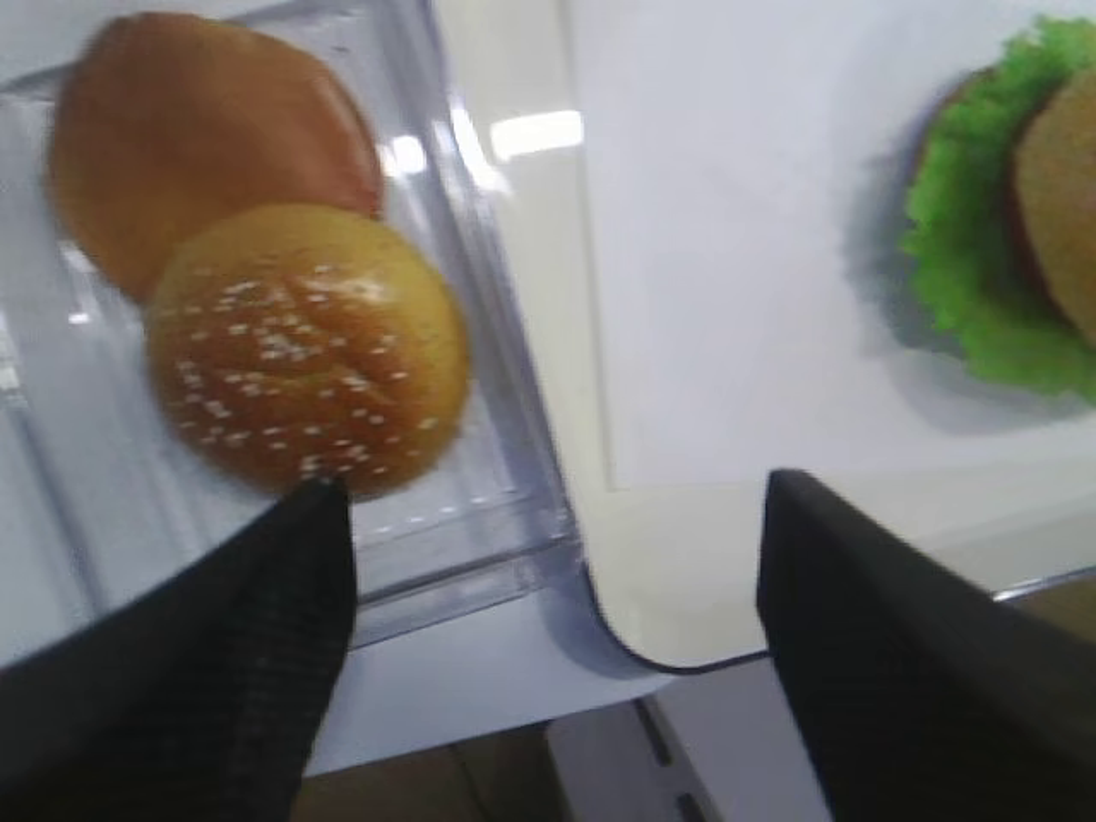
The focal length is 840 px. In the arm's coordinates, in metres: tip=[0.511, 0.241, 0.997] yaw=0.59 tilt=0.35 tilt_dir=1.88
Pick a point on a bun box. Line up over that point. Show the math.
Bun box: at (490, 497)
Going straight down, the gripper lands at: (502, 436)
Gap right in the image ≈ -0.004 m
Gap up in the image ≈ -0.020 m
Image right, in the arm's axes = (cos(yaw), sin(yaw)) = (cos(0.59), sin(0.59)) = (0.831, 0.556)
Image up, in the arm's axes = (-sin(yaw), cos(yaw)) = (-0.556, 0.831)
Move = gap right * image right + gap up * image up = -0.004 * (0.831, 0.556) + (-0.020) * (-0.556, 0.831) = (0.008, -0.019) m
New position = tip + move = (0.511, 0.241) + (0.008, -0.019) = (0.519, 0.222) m
Length of the move = sqrt(0.008^2 + (-0.019)^2) = 0.021 m
Lined up before moving (within 0.02 m)? 0.021 >= 0.02, so no
